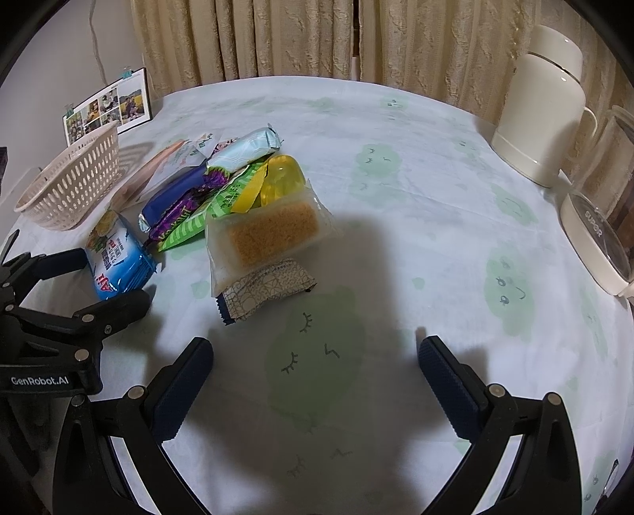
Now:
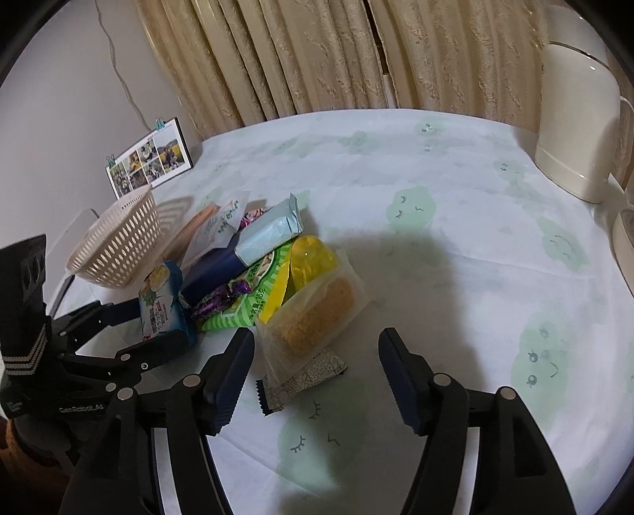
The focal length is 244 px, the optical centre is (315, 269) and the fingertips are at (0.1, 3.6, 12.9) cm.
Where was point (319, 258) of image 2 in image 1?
[291, 177]
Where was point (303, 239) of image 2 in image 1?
[279, 156]
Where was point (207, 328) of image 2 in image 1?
[169, 245]
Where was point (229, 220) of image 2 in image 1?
[201, 149]
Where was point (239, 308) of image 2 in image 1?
[210, 204]
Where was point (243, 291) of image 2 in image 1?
[217, 186]
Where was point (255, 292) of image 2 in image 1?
[229, 188]
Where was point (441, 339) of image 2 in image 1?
[414, 257]
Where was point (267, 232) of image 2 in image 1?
[243, 147]
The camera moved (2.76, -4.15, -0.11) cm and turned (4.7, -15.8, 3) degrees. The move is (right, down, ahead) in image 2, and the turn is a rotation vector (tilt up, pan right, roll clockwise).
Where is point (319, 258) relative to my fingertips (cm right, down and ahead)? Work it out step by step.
In image 1: (291, 177)
Lens distortion: too large to triangulate
Depth ≈ 14.9 cm
Right of the camera = (x - centre x) * depth / focal length = (319 - 315) * 14.9 / 244 = 0.2 cm
Down from the camera = (y - centre y) * depth / focal length = (258 - 269) * 14.9 / 244 = -0.7 cm
From the fingertips = (right, down, depth) - fingertips = (0.2, -0.7, 14.9) - (0.1, 3.6, 12.9) = (0.1, -4.3, 2.0) cm
Would closing now pinch that exact spot? no
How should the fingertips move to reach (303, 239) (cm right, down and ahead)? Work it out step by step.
In image 1: (279, 156)
Lens distortion: too large to triangulate
Depth ≈ 15.4 cm
Right of the camera = (x - centre x) * depth / focal length = (303 - 315) * 15.4 / 244 = -0.8 cm
Down from the camera = (y - centre y) * depth / focal length = (239 - 269) * 15.4 / 244 = -1.9 cm
From the fingertips = (right, down, depth) - fingertips = (-0.8, -1.9, 15.4) - (0.1, 3.6, 12.9) = (-0.9, -5.5, 2.5) cm
Would closing now pinch that exact spot? no
